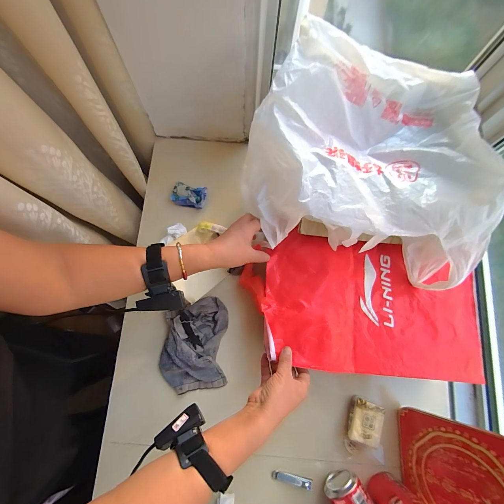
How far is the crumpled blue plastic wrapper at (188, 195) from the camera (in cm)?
55.3
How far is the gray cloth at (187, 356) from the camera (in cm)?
49.3
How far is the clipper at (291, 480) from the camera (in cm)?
45.8
